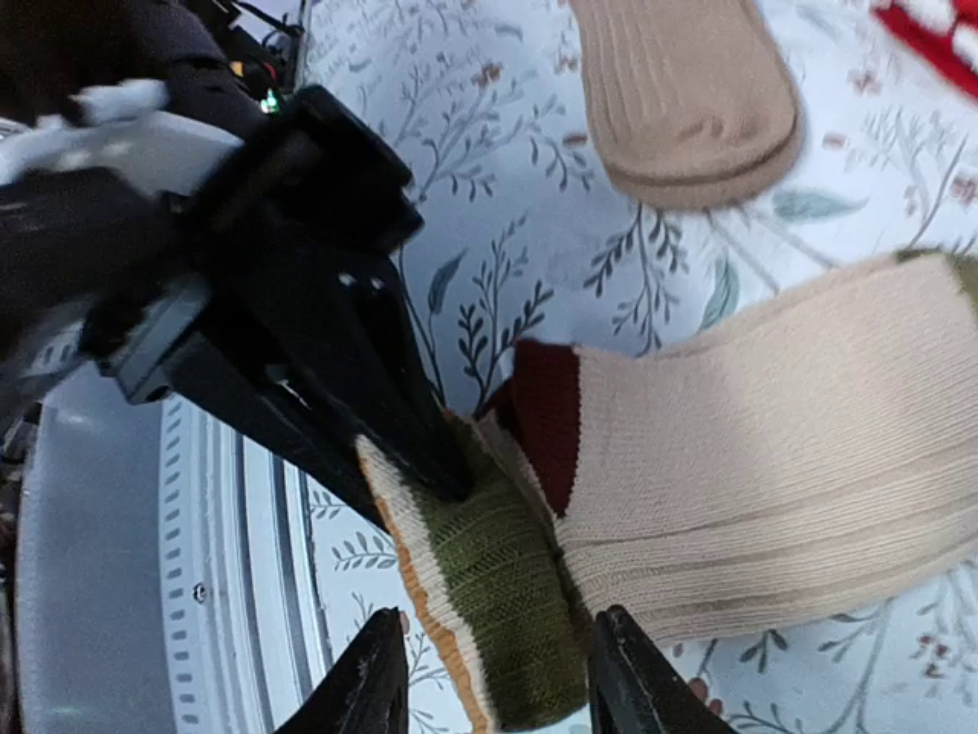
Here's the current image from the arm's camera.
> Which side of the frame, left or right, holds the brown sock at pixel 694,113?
right
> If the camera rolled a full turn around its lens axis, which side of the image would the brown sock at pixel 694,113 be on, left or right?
right
